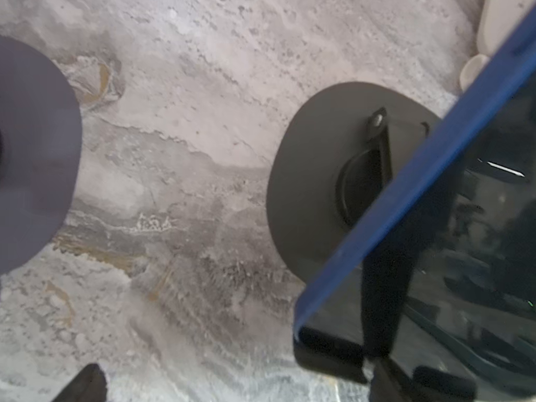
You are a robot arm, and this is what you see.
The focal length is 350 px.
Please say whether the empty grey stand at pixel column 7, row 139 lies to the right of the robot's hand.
no
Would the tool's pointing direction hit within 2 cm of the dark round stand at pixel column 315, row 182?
no
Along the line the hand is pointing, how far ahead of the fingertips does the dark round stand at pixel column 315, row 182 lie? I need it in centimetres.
6.1 cm
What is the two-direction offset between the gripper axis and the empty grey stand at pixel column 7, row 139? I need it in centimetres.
8.1 cm to the left, then 4.4 cm up
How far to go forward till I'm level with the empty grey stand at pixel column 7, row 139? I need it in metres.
0.058 m
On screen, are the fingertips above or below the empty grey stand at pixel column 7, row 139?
below
